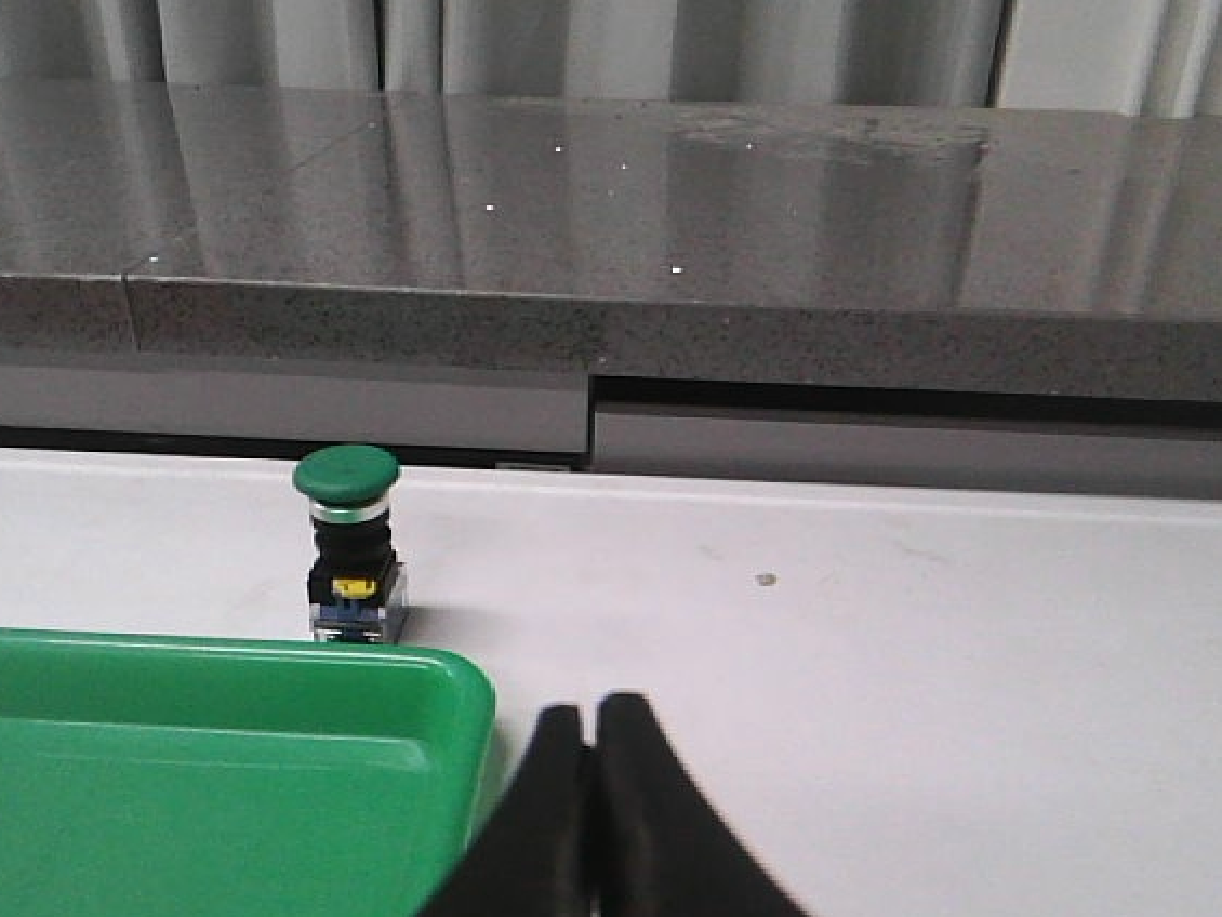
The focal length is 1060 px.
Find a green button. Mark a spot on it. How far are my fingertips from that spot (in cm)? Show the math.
Where the fingertips would meet: pixel (611, 782), depth ~ 11.7 cm
Green button: pixel (342, 476), depth ~ 38.5 cm
Forward = object depth - fingertip depth = 38.5 - 11.7 = 26.8 cm
Right of the fingertips ~ -9.0 cm
Down from the fingertips ~ -3.7 cm
Straight-line distance = sqrt(forward**2 + right**2 + down**2) = sqrt(26.8**2 + (-9.0)**2 + (-3.7)**2) = 28.5 cm
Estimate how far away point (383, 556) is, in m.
0.40
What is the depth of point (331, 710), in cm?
37.3
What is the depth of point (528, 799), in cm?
9.1
